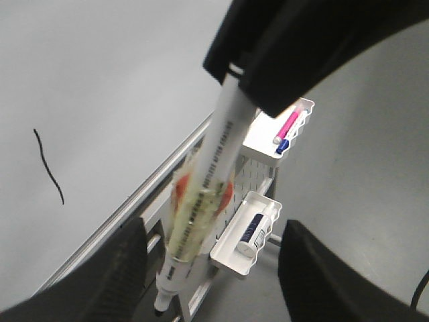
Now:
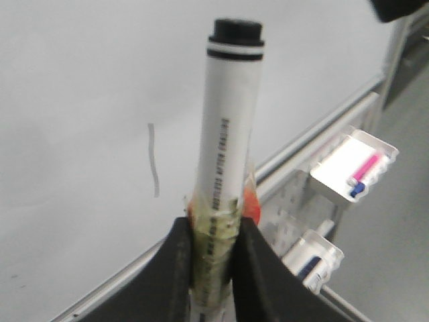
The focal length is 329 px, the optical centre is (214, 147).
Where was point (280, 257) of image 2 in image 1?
[227, 224]
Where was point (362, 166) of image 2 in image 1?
[285, 124]
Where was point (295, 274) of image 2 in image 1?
[242, 234]
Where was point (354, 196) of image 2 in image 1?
[280, 153]
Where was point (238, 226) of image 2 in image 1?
on the gripper
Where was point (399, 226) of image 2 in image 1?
[334, 169]
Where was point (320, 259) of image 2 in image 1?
[262, 215]
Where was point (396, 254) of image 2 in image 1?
[334, 195]
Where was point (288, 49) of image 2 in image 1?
[182, 24]
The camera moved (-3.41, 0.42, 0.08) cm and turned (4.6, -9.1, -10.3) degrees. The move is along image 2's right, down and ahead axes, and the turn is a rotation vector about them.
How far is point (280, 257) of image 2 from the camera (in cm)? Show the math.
Match in image 1: (227, 224)
Lens distortion: small
With the camera's turn undone = (227, 224) rotated by (-4.6, 9.1, 10.3) degrees = (264, 260)
Shift in x = 264 - 280 = -16 px
Pixels from centre = 264 - 214 = 50 px
Depth = (focal length × move right - pixels from centre × move ahead) / shift = (329 × (-3.41) - 50 × 0.08) / (-16) = (-1121.89 - 4) / (-16) = -1125.89 / (-16) = 70.4 cm
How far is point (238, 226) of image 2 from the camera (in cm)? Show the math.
Match in image 1: it moves with the camera, so can't triangulate
Depth by eye ≈ 10.0 cm
